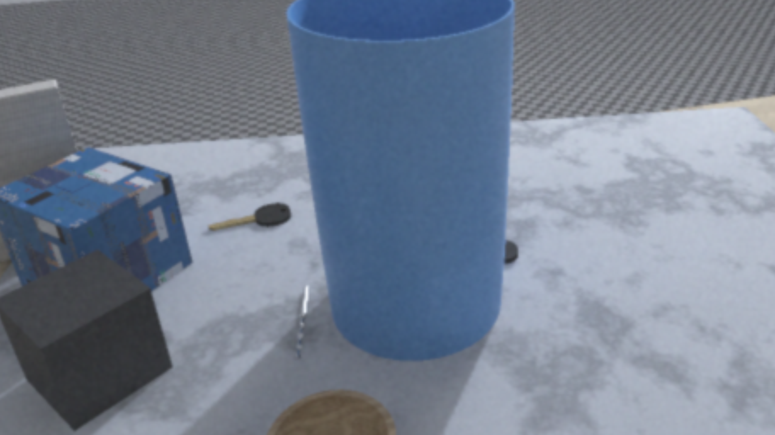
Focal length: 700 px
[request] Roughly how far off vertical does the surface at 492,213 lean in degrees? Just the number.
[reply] 1
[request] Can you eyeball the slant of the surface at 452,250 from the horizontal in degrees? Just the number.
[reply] 89
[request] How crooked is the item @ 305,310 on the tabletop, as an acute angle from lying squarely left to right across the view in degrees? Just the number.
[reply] 89
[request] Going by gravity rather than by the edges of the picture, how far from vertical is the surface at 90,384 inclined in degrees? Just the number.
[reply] 0
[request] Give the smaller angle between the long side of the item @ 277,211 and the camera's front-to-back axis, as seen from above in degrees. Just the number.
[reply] 76
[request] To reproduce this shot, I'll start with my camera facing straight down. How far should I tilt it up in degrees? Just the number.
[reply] 57
